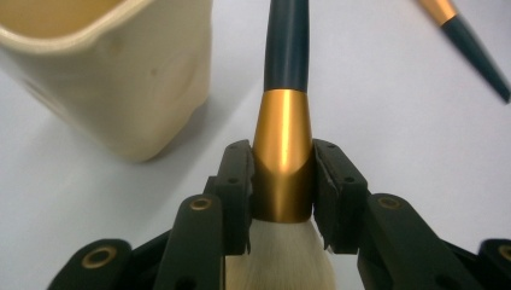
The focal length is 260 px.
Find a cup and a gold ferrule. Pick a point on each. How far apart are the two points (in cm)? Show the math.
Cup: pixel (109, 57), depth ≈ 8.1 cm
Gold ferrule: pixel (282, 140), depth ≈ 7.7 cm
Offset in the image plane ≈ 5.9 cm
Depth offset = 8.1 - 7.7 = 0.4 cm
Distance = √(offset in the image plane² + depth offset²) = √(5.9² + 0.4²) = 5.9 cm
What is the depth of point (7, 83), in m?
0.172
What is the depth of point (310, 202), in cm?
8.2
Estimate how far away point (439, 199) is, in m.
0.200
